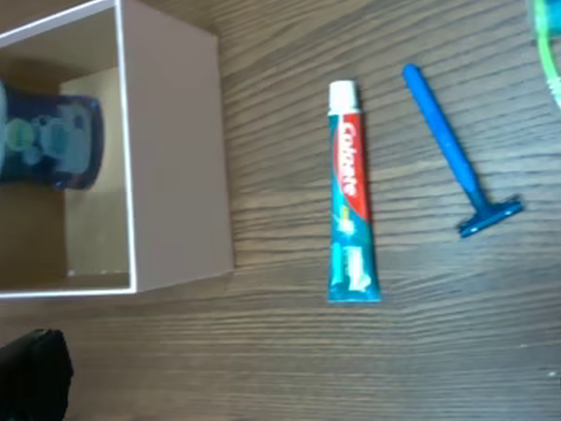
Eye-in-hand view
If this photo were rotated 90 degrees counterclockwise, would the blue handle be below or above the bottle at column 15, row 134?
Above
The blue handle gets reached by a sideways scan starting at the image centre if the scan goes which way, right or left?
Right
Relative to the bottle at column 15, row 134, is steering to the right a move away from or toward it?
Away from
